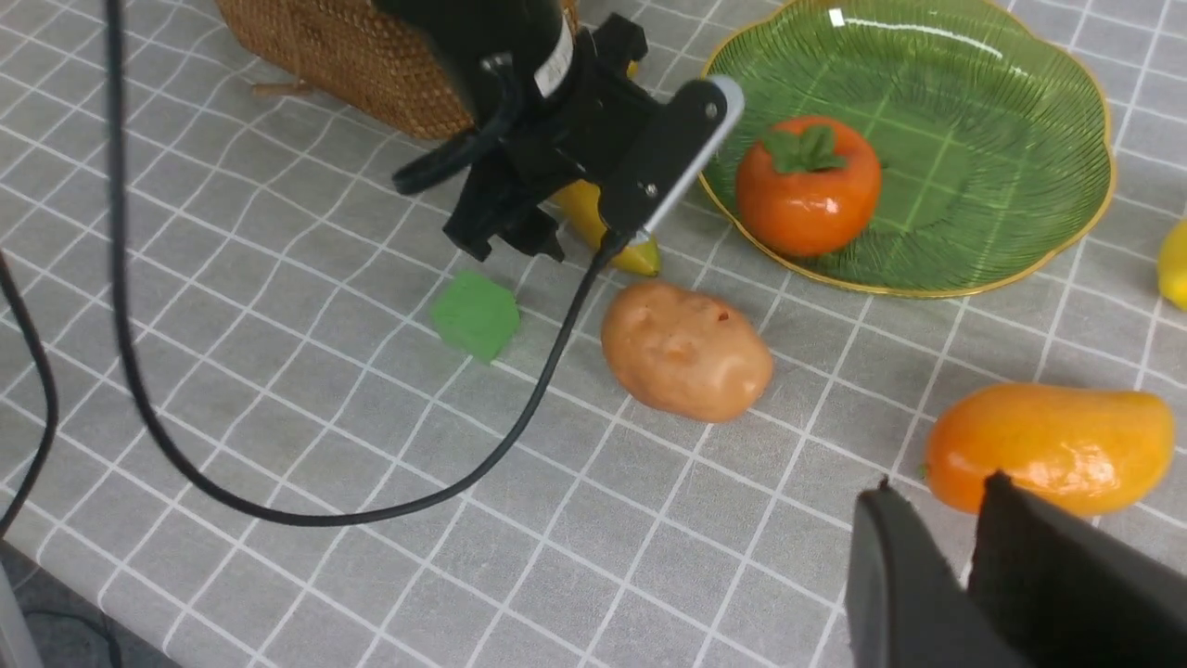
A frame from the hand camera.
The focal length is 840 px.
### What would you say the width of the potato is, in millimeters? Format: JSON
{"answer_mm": 64}

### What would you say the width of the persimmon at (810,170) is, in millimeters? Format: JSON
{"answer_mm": 81}

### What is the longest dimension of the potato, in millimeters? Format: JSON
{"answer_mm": 92}

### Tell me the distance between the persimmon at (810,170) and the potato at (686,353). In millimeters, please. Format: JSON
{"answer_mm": 132}

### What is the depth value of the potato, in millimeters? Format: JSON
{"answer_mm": 426}

